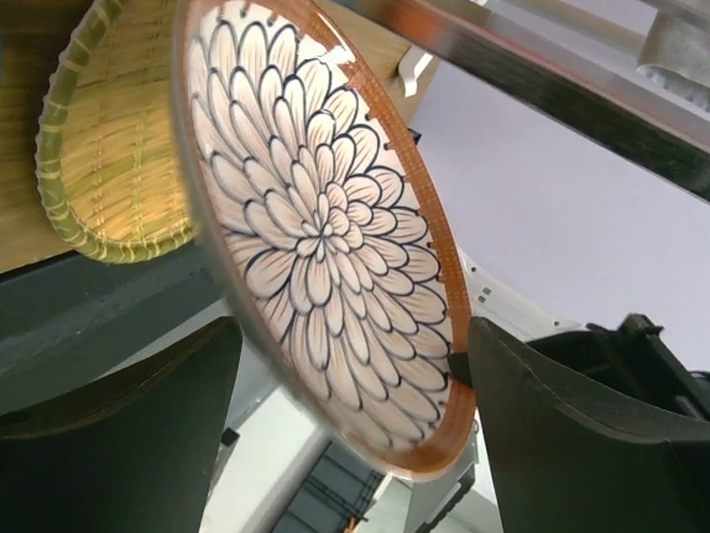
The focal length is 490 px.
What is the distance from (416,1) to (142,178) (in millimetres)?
201

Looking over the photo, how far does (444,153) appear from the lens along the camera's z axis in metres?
0.81

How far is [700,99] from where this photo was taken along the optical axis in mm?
409

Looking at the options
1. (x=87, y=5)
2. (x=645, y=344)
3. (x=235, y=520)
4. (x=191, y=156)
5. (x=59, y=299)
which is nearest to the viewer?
(x=191, y=156)

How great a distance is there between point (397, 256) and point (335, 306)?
73 millimetres

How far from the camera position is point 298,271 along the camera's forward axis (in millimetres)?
178

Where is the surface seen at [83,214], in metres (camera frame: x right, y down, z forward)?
(-0.125, -0.024, 0.226)

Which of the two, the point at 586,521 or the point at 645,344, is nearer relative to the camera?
the point at 586,521

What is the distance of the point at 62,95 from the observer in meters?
0.18

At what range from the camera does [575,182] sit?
73.4 centimetres

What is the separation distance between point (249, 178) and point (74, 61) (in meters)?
0.08

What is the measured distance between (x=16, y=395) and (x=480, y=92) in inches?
26.96

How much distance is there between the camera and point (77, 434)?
0.228 feet

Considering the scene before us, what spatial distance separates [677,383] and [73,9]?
0.985 feet

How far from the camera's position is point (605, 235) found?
0.75m

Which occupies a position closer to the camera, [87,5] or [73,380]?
[87,5]

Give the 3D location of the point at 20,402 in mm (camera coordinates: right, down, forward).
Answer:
(-201, 82, 295)

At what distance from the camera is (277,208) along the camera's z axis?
18.0 cm

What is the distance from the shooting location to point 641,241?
28.84 inches

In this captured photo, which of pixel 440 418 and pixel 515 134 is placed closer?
pixel 440 418

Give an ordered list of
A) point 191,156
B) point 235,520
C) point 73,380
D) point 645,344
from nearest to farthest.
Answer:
1. point 191,156
2. point 645,344
3. point 73,380
4. point 235,520

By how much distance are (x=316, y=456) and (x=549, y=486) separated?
2.69 metres

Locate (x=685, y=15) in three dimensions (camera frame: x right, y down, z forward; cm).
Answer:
(26.4, -20.1, 37.2)
